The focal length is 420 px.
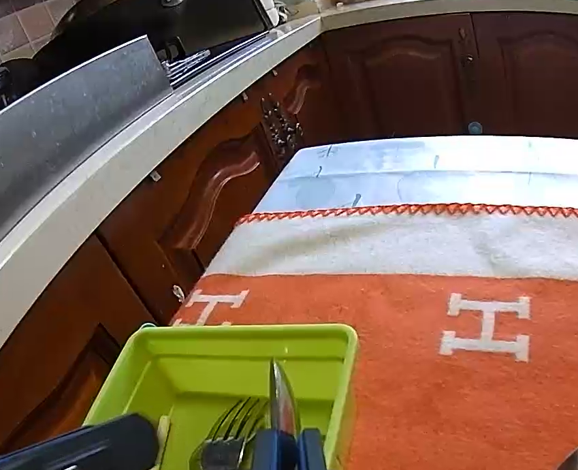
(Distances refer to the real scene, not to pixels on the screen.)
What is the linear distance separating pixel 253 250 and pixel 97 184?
0.14 metres

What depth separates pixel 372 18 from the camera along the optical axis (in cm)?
87.0

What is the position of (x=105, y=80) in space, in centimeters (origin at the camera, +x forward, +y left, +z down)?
(39.5, 19.0, -17.4)

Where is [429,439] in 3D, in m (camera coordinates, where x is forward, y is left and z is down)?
(0.154, -0.061, 0.084)

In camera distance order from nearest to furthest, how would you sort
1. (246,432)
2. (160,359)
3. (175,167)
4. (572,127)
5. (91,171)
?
(246,432)
(160,359)
(91,171)
(175,167)
(572,127)

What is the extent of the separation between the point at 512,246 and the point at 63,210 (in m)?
0.31

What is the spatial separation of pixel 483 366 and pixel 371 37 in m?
0.91

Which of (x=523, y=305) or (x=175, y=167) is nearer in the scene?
(x=523, y=305)

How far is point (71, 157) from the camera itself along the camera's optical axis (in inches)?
13.81

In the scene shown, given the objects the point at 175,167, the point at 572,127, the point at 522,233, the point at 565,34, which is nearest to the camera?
the point at 522,233

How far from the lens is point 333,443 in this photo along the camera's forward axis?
0.12 m

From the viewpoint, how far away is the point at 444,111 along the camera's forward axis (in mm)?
948

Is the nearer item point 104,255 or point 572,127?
point 104,255

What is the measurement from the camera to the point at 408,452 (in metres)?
0.15

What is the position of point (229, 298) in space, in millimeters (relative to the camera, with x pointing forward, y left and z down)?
(274, 40, 42)

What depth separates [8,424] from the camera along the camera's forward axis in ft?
0.74

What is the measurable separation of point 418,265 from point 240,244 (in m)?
0.14

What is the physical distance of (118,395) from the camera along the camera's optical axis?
0.588 feet

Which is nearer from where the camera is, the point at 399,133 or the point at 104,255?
the point at 104,255

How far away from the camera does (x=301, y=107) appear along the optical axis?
0.78 meters

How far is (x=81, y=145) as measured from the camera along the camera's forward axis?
1.192ft

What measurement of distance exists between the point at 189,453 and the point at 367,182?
26.0 cm

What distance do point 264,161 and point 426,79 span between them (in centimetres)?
53.5
